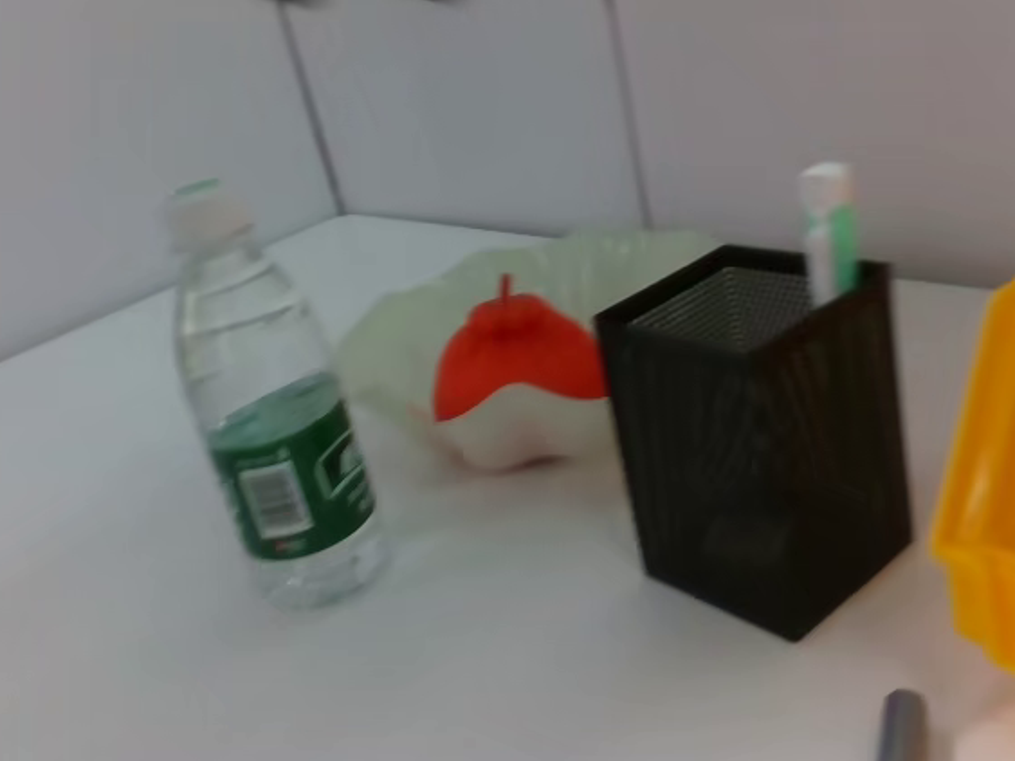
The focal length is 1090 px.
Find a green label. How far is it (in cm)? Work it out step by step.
Position in the image: (296, 487)
Endpoints: (233, 508), (363, 465)
Size in pixels = √((363 − 233)² + (508 − 465)²) = 137 px
Actual size ≈ 5.5 cm
Depth = focal length × actual size / size in pixels = 1090 × 5.5 / 137 = 43.8 cm
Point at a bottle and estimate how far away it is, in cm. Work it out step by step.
Position in the image: (260, 385)
Endpoints: (189, 186), (340, 598)
Size in pixels = √((340 − 189)² + (598 − 186)²) = 439 px
Actual size ≈ 17.8 cm
Depth = focal length × actual size / size in pixels = 1090 × 17.8 / 439 = 44.2 cm
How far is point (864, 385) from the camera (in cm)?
36.2
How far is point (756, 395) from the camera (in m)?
0.332
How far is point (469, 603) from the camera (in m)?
0.435
